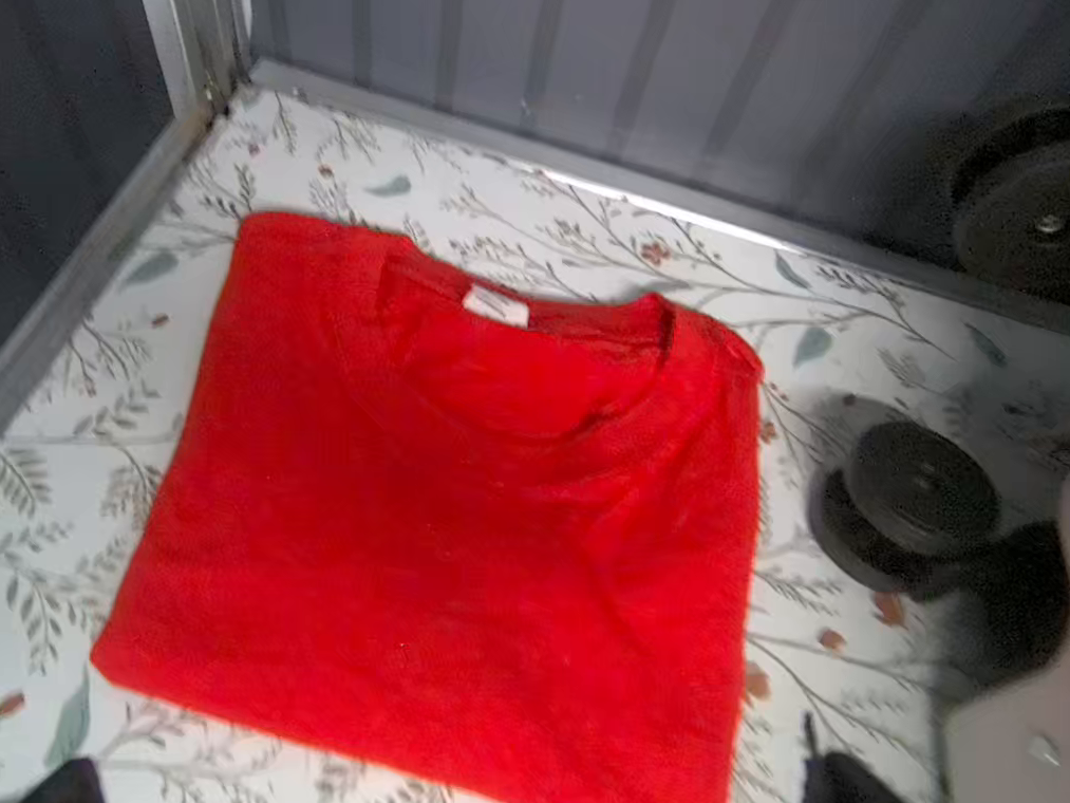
width of the red T-shirt: 23.8 cm
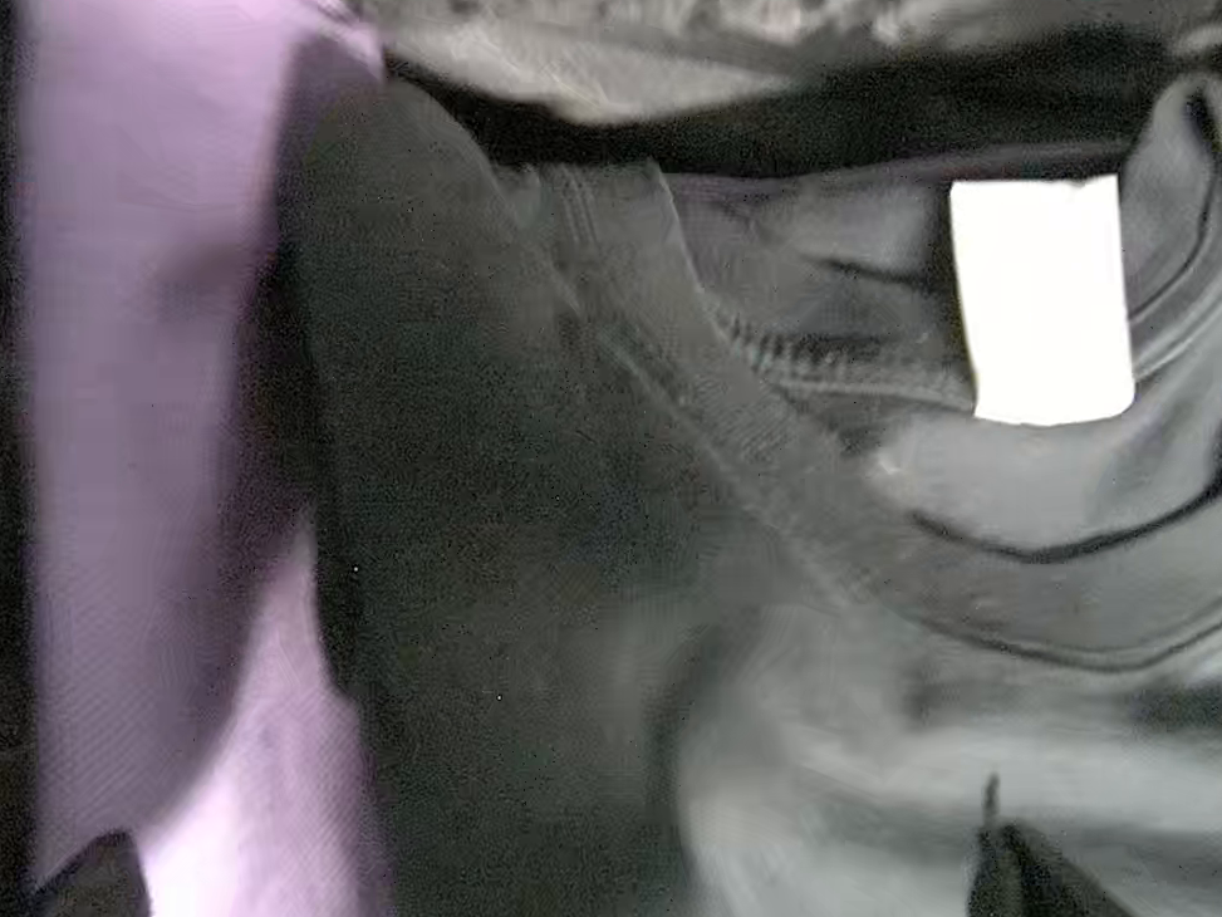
width of the white label: 3.3 cm
